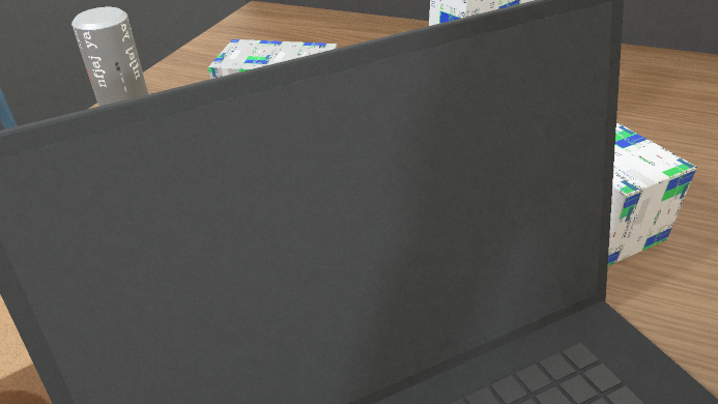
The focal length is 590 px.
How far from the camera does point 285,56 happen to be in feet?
2.128

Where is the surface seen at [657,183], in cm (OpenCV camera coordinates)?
(21.4, -1.3, 44.0)

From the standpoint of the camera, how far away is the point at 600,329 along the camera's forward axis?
1.345 ft

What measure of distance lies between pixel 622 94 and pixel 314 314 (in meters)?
0.526

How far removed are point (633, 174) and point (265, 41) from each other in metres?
0.420

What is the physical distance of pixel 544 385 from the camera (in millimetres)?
374

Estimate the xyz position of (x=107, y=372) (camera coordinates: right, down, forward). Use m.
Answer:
(-0.122, 0.083, 0.279)

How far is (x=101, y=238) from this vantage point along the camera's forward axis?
0.845 ft

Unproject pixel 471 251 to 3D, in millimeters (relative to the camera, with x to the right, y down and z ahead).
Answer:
(67, 30, 359)

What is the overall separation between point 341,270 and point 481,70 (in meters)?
0.129

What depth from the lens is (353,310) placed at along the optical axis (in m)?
0.334

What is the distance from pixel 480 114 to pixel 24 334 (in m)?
0.251

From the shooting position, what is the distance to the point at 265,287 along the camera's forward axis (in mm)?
303

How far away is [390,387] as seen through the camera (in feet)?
1.204

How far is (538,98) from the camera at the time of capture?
13.49 inches

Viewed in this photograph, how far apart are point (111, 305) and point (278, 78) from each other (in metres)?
0.131

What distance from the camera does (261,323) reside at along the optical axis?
30.9 centimetres
